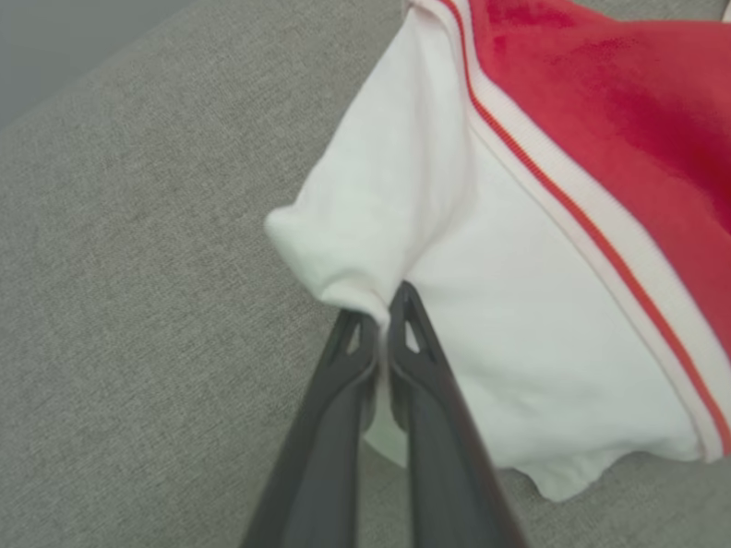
Farther one, the surface at <206, 422> or the surface at <658, 388>? Answer: The surface at <206, 422>.
Quick one: depth of the surface at <576, 130>? Answer: ~13.6 centimeters.
How far is it from the surface at <372, 118> over to the surface at <658, 388>? Answer: ~10.6 centimeters.
I want to know how far the surface at <676, 494> is from the surface at <433, 228>. Answer: ~11.6 centimeters.
Is the surface at <715, 479> or is the surface at <372, 118> the farther one from the camera? Answer: The surface at <715, 479>.
Estimate the distance between the camera and the surface at <433, 228>. Answer: ~11.6 centimeters.
Looking at this photo, what's the depth of the surface at <676, 494>? Answer: ~13.8 centimeters.
